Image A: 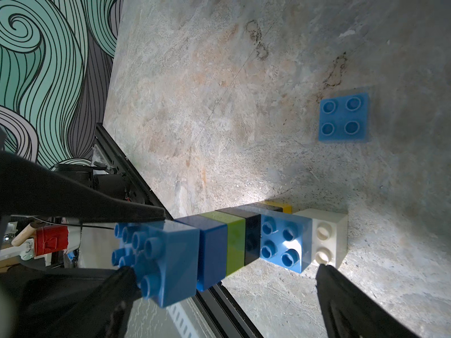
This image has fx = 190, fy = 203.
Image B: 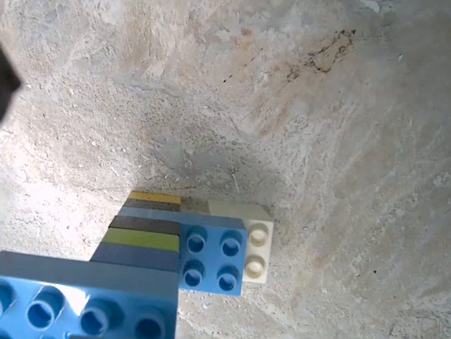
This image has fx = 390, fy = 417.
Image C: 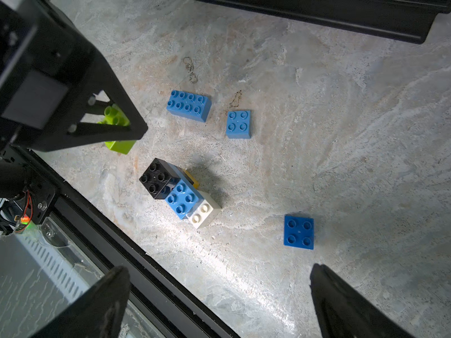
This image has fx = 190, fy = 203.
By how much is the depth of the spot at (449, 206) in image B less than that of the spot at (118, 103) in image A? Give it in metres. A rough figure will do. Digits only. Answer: 0.19
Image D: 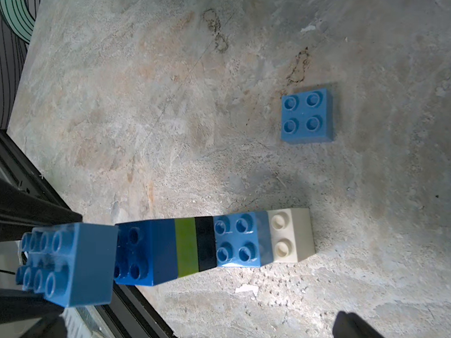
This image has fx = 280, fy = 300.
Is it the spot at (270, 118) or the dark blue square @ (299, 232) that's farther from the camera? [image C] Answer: spot at (270, 118)
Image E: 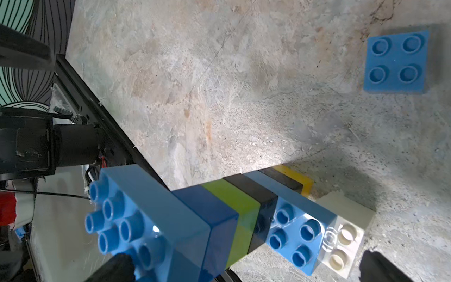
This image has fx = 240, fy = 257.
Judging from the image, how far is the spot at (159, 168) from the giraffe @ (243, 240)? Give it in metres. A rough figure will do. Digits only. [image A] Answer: 0.25
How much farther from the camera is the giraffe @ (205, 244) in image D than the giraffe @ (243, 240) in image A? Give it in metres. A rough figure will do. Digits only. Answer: 0.05
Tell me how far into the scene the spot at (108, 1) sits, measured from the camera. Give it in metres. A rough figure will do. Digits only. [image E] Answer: 0.39
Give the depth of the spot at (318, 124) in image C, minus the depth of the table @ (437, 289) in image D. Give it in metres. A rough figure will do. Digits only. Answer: 0.08
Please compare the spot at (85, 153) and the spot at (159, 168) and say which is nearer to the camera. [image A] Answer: spot at (159, 168)
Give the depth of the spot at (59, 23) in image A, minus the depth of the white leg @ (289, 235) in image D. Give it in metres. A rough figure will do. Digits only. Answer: 0.28
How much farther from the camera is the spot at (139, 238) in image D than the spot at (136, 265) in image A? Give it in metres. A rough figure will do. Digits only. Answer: 0.05
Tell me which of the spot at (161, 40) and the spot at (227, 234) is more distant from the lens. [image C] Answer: spot at (161, 40)
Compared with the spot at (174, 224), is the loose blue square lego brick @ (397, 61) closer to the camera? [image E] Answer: no
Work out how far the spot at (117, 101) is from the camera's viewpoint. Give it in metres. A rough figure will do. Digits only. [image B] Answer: 0.23
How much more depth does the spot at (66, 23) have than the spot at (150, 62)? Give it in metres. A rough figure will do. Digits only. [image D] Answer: 0.12
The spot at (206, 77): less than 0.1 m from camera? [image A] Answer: no
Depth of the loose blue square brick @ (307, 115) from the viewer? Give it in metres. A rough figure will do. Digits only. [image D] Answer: 0.20
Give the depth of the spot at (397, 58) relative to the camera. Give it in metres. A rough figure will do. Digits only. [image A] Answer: 0.14
